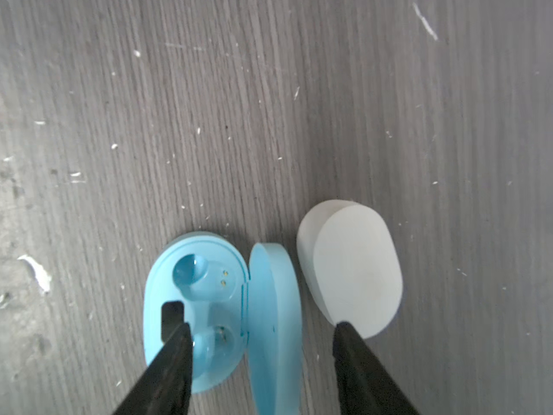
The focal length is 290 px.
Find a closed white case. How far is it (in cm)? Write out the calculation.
Location: (354, 268)
Opposite edges: (307, 284), (395, 250)
Apparent size = sqrt((395 - 307)^2 + (284 - 250)^2) = 94 px
True size ≈ 4.3 cm
Distance from the camera = focal length * true size / apparent size = 290 * 4.3 / 94 = 13.3 cm
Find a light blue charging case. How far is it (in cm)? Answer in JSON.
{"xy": [195, 314], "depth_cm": 11.3}
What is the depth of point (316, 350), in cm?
15.2
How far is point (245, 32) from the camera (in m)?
0.129
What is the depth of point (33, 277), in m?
0.111
